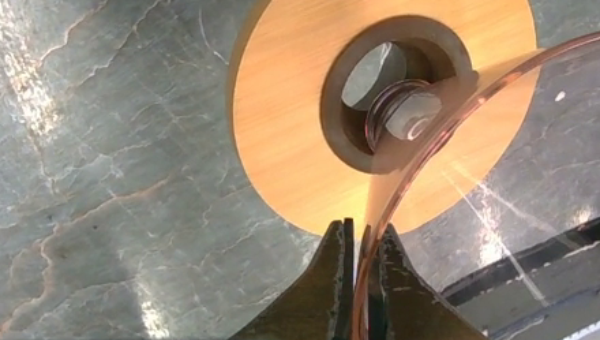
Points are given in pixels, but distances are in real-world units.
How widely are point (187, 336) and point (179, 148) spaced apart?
146 mm

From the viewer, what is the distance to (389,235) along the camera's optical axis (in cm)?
12.5

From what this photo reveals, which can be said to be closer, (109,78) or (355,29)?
(355,29)

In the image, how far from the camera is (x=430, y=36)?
0.20m

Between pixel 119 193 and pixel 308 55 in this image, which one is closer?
pixel 308 55

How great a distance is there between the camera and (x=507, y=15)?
206 millimetres

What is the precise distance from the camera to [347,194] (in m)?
0.22

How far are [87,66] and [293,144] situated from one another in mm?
159

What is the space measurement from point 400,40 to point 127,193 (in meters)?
0.21

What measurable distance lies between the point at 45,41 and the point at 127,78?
42 mm

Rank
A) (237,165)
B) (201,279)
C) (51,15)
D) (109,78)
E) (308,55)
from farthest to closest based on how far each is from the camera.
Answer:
1. (201,279)
2. (237,165)
3. (109,78)
4. (51,15)
5. (308,55)

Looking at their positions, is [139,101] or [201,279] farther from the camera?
[201,279]

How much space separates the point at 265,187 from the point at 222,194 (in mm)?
172

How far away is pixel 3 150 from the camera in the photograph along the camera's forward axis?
0.32 meters

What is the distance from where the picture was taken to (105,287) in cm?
38.0

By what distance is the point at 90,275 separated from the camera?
1.223 feet

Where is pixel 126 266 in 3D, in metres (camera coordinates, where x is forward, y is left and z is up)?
(0.378, 0.105, -0.059)

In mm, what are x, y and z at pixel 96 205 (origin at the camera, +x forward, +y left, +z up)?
(352, 115, -20)

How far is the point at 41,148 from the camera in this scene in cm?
32.6

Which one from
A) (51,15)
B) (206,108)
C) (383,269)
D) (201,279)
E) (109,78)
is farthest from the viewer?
(201,279)

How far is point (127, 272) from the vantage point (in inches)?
14.96

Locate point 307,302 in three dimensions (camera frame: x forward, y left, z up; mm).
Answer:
(92, -1, -20)
